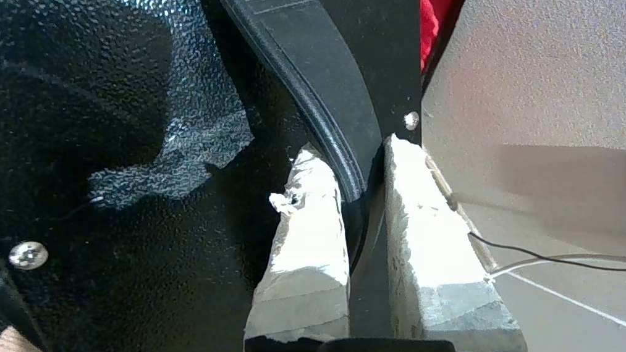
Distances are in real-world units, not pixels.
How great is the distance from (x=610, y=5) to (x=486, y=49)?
94 mm

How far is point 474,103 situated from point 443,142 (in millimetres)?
92

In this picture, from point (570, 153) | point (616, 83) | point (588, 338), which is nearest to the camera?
point (616, 83)

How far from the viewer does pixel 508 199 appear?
46.0cm

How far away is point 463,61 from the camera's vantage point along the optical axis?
1.091 feet

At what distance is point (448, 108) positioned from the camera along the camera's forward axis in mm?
397

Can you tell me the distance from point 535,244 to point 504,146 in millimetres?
193

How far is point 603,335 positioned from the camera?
21.65 inches

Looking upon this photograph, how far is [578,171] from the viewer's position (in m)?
0.35

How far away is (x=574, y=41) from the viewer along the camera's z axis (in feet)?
0.83

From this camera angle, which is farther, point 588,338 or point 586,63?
point 588,338

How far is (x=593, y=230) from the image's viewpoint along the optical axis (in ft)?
1.32

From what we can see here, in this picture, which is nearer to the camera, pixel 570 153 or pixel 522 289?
pixel 570 153

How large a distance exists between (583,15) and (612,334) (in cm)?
51.8

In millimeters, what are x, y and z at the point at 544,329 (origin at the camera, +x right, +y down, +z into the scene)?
(361, 240, 600)

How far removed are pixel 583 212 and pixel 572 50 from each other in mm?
202

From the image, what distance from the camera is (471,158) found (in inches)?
17.49

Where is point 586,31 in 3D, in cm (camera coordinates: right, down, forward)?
(17.5, -9.3, 24.4)

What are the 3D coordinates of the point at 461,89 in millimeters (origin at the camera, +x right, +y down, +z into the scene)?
(137, -81, 362)

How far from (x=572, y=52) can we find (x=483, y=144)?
0.16 meters

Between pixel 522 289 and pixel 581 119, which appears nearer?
pixel 581 119

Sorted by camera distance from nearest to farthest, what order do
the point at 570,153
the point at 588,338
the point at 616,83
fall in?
the point at 616,83, the point at 570,153, the point at 588,338

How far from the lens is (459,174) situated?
487 mm
